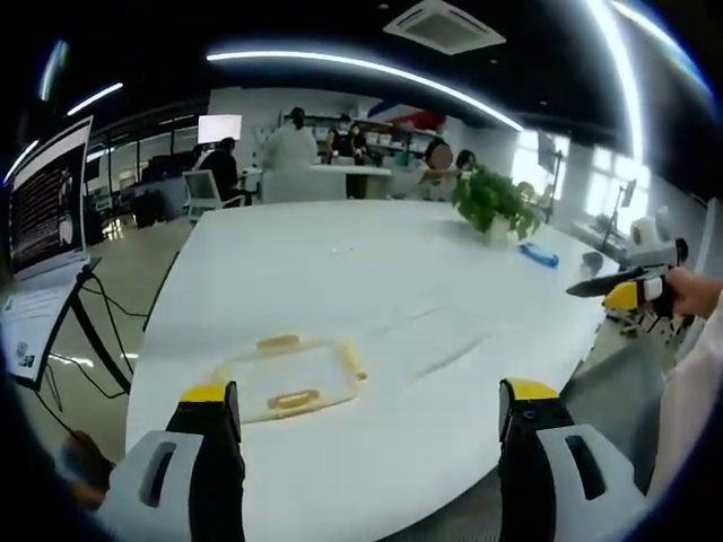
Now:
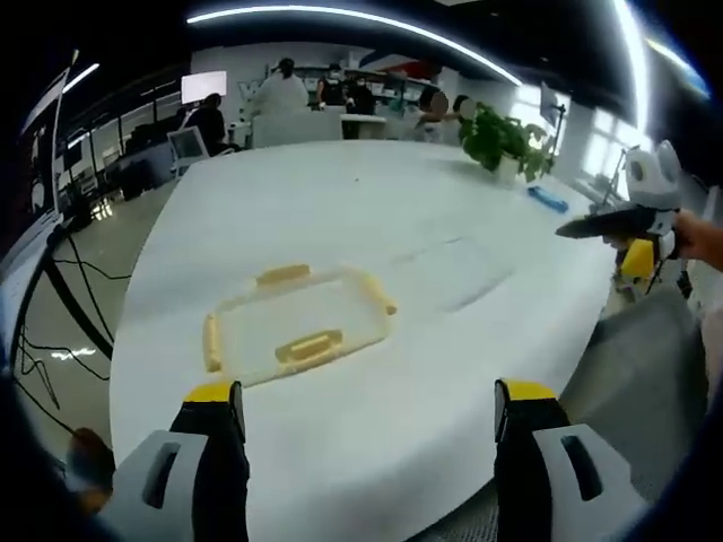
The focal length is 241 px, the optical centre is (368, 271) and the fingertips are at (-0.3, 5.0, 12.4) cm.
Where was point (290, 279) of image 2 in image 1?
[283, 345]
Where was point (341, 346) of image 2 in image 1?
[318, 402]
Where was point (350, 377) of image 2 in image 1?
[323, 426]
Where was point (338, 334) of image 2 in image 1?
[316, 393]
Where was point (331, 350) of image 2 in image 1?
[310, 404]
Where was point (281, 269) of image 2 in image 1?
[276, 338]
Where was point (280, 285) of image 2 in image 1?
[275, 349]
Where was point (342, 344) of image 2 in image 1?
[319, 401]
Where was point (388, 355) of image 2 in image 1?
[357, 412]
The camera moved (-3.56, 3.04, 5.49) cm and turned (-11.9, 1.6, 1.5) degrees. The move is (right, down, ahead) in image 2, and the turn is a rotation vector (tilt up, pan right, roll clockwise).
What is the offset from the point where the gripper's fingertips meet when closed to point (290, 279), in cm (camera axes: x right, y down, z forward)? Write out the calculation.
Match in image 1: (283, 345)
Lens distortion: too large to triangulate
Estimated depth: about 25.7 cm
Right of the camera: about -8.6 cm
Down from the camera: about 0.9 cm
Offset = (right, down, depth) - fingertips = (-8.6, 0.9, 25.7) - (-0.3, 5.0, 12.4) = (-8.3, -4.1, 13.3) cm
Would the fingertips close on that exact spot? no
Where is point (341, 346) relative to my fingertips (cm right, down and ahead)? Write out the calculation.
Match in image 1: (318, 402)
Lens distortion: too large to triangulate
Estimated depth: about 20.4 cm
Right of the camera: about -2.4 cm
Down from the camera: about 6.6 cm
Offset = (right, down, depth) - fingertips = (-2.4, 6.6, 20.4) - (-0.3, 5.0, 12.4) = (-2.1, 1.6, 8.0) cm
Would the fingertips close on that exact spot? no
